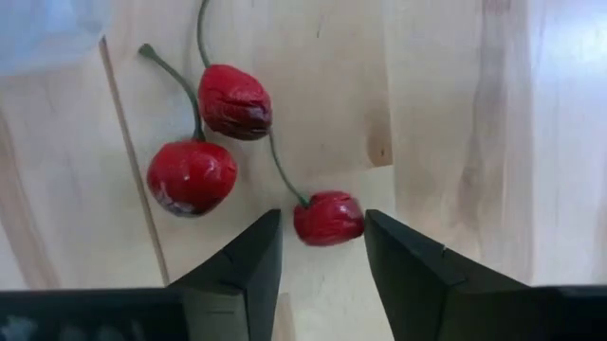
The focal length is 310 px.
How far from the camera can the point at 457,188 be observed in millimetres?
113

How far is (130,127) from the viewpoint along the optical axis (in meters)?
0.095

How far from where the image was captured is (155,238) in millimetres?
103

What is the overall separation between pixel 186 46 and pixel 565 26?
4.95 inches

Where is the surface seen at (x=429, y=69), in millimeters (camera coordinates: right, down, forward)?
(42, -34, 102)

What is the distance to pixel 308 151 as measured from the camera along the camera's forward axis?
0.333 feet

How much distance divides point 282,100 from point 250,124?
0.018m

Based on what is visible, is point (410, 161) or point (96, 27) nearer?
point (96, 27)

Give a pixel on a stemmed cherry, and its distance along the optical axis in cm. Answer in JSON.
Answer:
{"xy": [329, 218], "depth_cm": 9.9}

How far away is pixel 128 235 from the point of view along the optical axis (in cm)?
10.2

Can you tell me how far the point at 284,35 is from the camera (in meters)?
0.093

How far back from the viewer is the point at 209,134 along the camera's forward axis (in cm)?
9.6

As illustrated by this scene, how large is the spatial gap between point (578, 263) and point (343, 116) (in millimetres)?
122

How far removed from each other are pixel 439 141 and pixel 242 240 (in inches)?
2.97

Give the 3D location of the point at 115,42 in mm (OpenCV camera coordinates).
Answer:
(-54, -38, 89)

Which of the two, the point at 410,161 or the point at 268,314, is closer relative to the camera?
the point at 268,314

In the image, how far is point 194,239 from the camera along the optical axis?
0.104m
